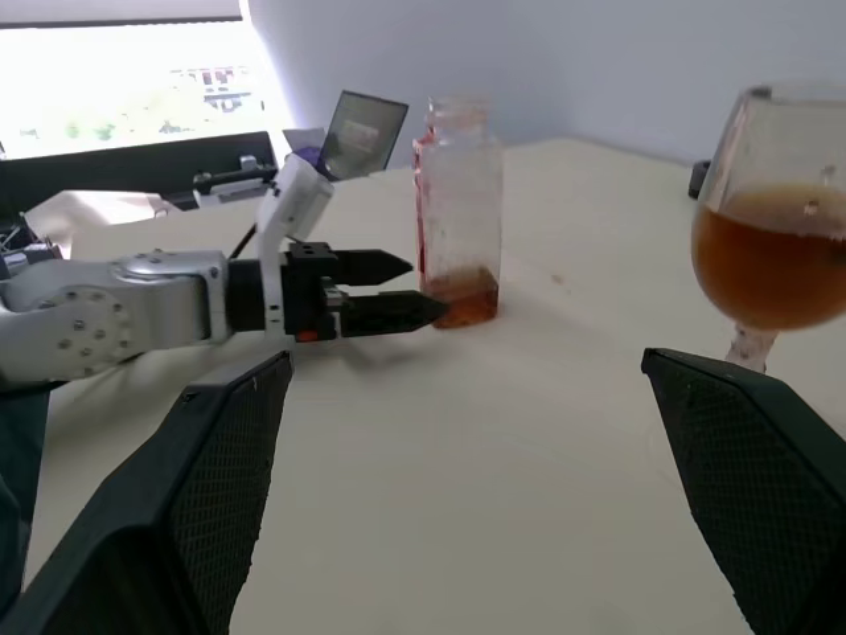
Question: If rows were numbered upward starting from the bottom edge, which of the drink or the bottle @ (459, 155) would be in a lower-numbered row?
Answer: the drink

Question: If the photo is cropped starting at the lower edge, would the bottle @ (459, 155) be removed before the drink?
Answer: no

